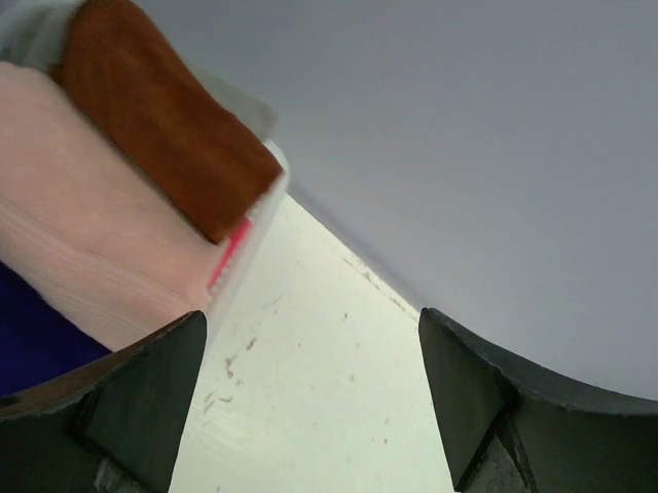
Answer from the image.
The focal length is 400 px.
OK, so which way does the grey cloth at (x=33, y=25) need to be slid to line up with the gripper, left or right in this view? right
The rust-brown towel at (x=121, y=72) moves left: farther from gripper? Write 1 for yes and 0 for no. 1
